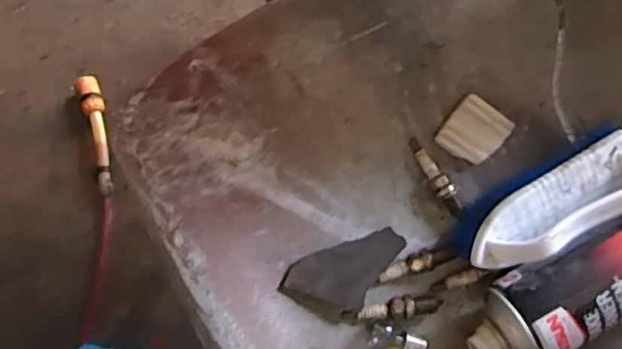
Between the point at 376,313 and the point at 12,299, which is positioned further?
the point at 12,299

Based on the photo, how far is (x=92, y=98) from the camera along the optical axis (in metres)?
0.907

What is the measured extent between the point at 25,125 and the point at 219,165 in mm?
624

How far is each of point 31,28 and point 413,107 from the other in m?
0.765

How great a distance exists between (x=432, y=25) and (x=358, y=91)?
0.278 ft

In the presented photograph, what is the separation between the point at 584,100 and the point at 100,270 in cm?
68.2

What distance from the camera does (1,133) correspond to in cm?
94.5

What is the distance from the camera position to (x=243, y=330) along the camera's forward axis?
0.405 metres

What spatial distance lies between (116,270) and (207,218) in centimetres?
48.9

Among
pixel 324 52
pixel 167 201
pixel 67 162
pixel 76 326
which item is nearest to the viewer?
pixel 167 201

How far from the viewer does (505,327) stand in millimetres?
407

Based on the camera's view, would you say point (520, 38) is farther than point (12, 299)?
No

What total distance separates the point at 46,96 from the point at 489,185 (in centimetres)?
75.0

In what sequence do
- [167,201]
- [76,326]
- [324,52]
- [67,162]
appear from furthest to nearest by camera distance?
[67,162]
[76,326]
[324,52]
[167,201]

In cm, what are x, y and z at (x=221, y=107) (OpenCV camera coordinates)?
(-7.0, -5.2, 46.3)

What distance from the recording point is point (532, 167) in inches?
18.81

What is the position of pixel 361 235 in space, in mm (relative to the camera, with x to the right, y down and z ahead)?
(40, 47, 461)

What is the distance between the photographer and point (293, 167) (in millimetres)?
461

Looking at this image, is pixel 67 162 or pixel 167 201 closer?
pixel 167 201

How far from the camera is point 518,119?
487 millimetres

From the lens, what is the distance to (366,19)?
0.485m

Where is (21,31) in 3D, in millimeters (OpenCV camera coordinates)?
(-478, -236, 976)

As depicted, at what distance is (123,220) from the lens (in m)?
0.879
